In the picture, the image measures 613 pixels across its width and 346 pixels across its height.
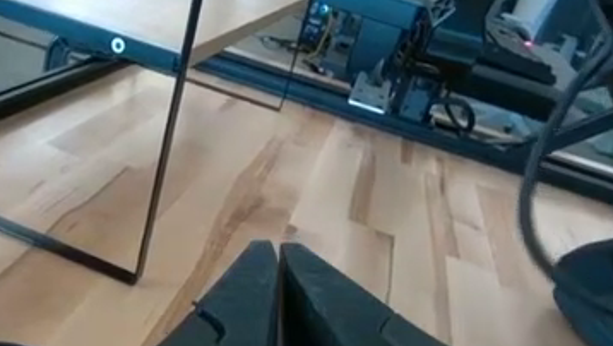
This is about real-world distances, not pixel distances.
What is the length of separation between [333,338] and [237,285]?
0.065 ft

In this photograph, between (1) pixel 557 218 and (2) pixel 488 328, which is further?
(1) pixel 557 218

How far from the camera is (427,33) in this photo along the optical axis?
70.9cm

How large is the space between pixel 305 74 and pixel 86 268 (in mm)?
501

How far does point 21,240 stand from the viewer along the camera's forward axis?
0.341m

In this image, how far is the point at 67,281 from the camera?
0.324 metres

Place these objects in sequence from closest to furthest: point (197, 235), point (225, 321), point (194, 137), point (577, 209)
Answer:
point (225, 321)
point (197, 235)
point (194, 137)
point (577, 209)

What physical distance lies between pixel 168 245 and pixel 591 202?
548mm

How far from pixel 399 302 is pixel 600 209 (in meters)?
0.409

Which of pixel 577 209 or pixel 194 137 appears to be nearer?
pixel 194 137

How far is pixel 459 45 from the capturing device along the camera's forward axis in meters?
0.682

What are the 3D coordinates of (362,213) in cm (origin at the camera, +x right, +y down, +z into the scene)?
(4.8, 3.6, 51.5)

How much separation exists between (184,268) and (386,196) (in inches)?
9.85

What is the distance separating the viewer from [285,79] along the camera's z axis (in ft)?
2.461

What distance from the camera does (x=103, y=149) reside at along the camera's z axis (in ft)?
1.546

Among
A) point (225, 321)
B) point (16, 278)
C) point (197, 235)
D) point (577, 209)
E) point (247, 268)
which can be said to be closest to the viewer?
point (225, 321)

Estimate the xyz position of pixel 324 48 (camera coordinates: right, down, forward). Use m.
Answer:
(0.023, -0.176, 0.797)

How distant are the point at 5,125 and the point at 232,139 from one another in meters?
0.217

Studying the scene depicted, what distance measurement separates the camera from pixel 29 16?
0.940ft

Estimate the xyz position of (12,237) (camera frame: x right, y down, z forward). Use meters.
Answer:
(-0.193, 0.042, 0.341)

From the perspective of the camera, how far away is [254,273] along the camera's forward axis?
89 mm

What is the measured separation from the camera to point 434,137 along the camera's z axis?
0.736 m

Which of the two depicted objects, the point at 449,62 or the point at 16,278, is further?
the point at 449,62
